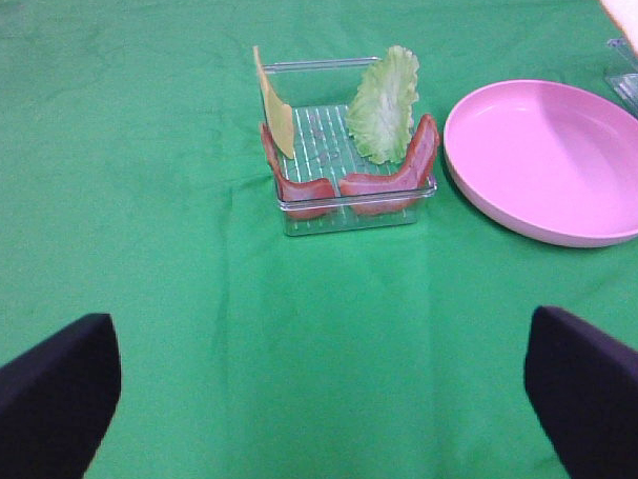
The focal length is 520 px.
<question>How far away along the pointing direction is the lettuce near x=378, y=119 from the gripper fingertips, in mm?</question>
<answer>392 millimeters</answer>
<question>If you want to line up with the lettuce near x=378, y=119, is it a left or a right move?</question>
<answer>right</answer>
